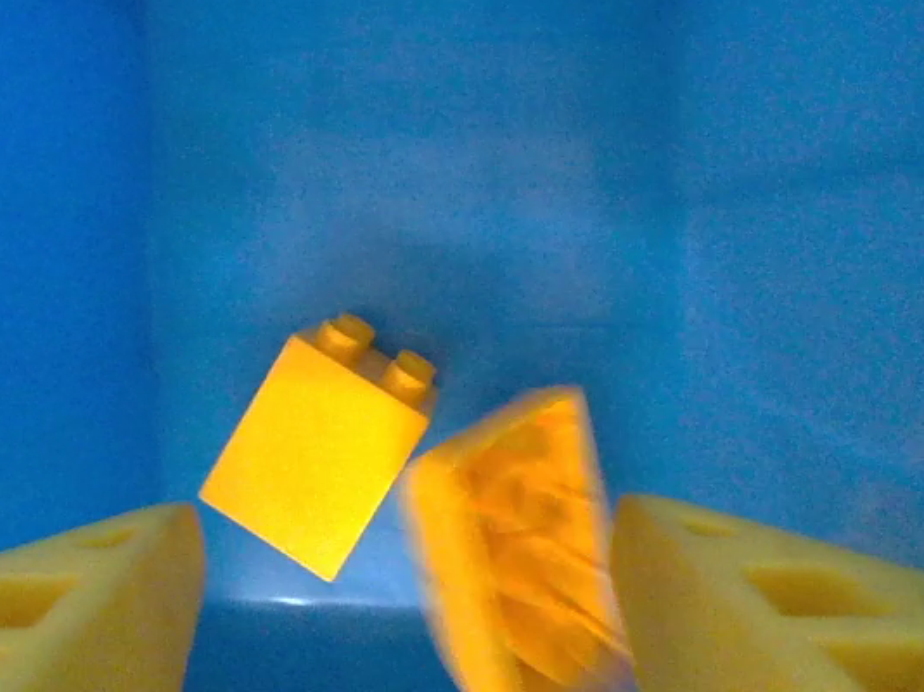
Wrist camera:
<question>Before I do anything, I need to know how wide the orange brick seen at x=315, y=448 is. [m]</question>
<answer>0.031 m.</answer>
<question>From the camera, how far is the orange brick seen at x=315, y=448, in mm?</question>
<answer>130 mm.</answer>
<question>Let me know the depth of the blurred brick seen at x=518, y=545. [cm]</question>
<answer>12.8 cm.</answer>
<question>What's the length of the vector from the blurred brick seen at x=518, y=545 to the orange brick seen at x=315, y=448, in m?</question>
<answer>0.043 m.</answer>
